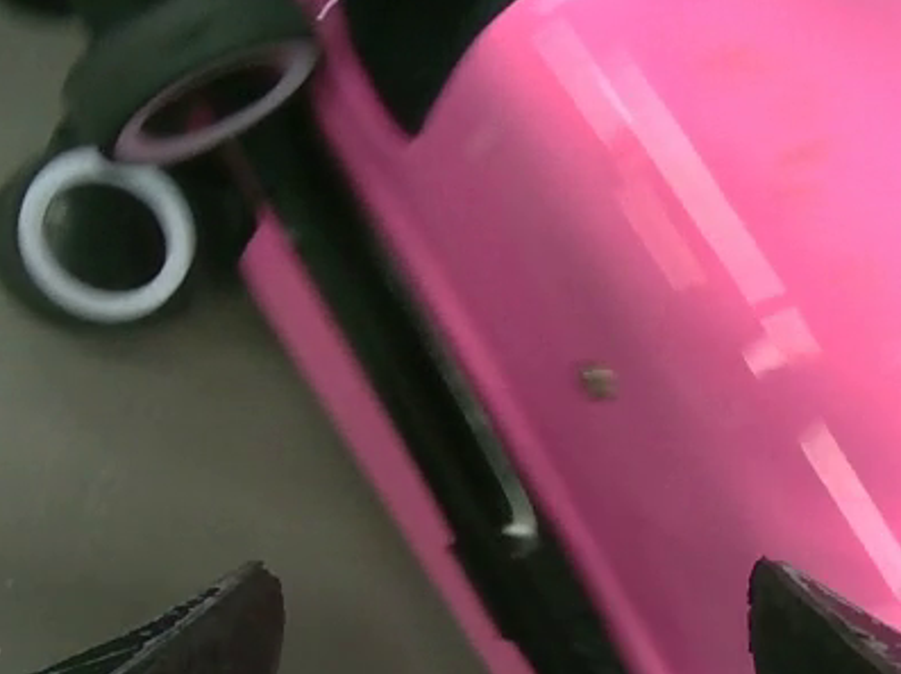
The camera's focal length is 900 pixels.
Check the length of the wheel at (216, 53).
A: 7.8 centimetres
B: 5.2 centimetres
B: 5.2 centimetres
